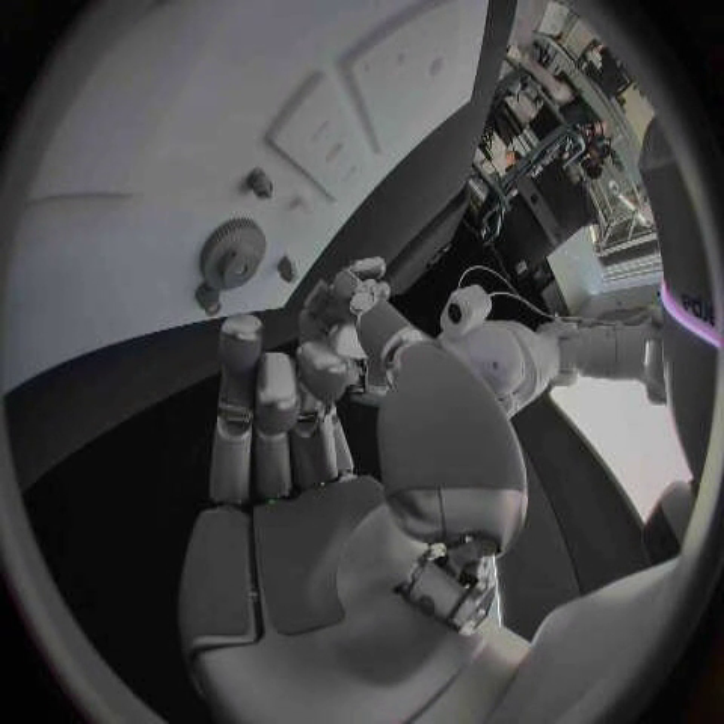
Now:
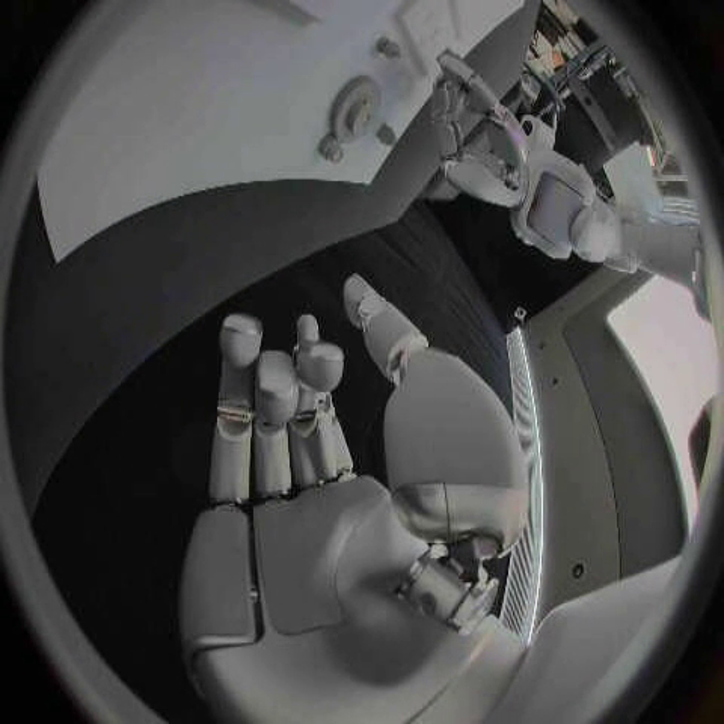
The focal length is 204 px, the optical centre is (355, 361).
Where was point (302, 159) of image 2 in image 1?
[179, 309]
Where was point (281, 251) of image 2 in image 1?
[183, 375]
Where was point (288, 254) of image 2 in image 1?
[194, 376]
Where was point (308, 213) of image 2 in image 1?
[208, 343]
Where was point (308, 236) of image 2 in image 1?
[215, 358]
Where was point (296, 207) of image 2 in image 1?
[190, 342]
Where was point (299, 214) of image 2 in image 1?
[197, 346]
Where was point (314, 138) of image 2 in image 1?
[188, 290]
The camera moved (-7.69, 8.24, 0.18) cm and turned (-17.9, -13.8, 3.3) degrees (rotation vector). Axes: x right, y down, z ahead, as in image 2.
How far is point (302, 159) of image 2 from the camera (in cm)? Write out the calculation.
Match in image 1: (179, 309)
Lens distortion: too large to triangulate
Depth ≈ 16.0 cm
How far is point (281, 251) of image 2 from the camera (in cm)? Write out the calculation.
Match in image 1: (183, 375)
Lens distortion: too large to triangulate
Depth ≈ 28.1 cm
